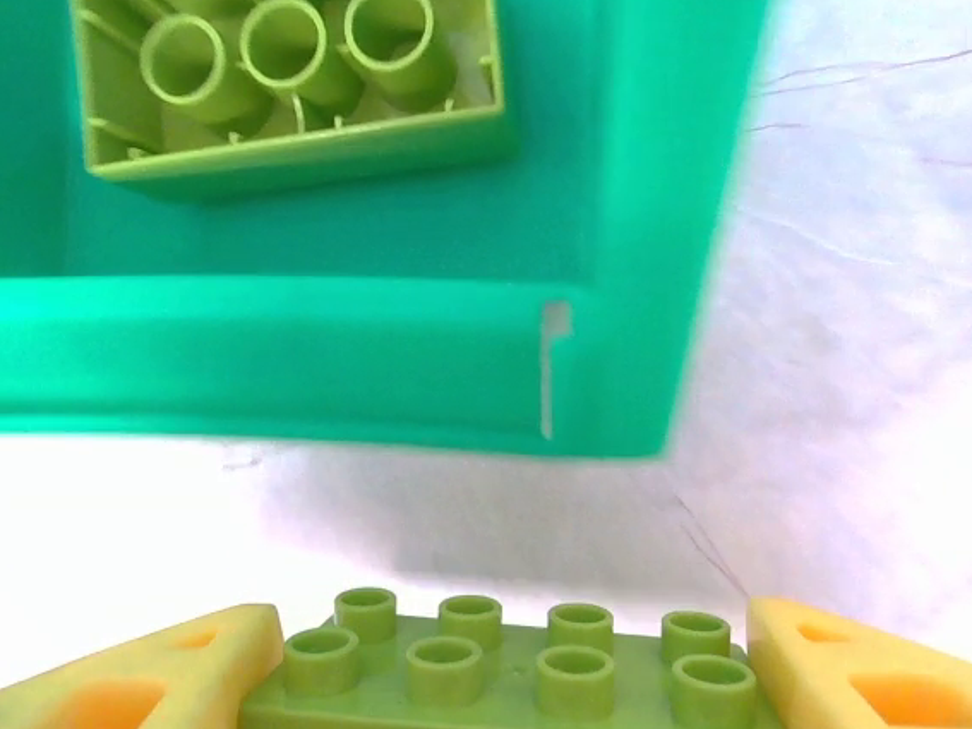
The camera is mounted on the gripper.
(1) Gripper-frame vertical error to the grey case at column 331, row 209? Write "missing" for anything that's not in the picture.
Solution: missing
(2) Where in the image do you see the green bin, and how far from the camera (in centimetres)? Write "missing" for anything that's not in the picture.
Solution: column 299, row 354, 8 cm
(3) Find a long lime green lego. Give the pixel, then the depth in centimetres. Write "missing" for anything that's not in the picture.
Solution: column 515, row 704, 7 cm
